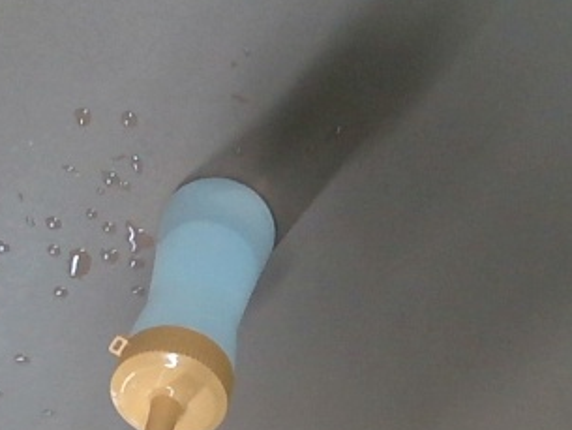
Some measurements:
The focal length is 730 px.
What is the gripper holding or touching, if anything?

No gripper is visible, so can't tell

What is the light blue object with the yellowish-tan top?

It looks like a squeeze bottle with a nozzle cap.

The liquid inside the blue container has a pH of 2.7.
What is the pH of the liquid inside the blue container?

2.7

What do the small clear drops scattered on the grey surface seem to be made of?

Water or a similar clear liquid

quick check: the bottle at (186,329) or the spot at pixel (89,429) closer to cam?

Of the bottle at (186,329) and the spot at pixel (89,429), the one in front from the camera's view is the bottle at (186,329).

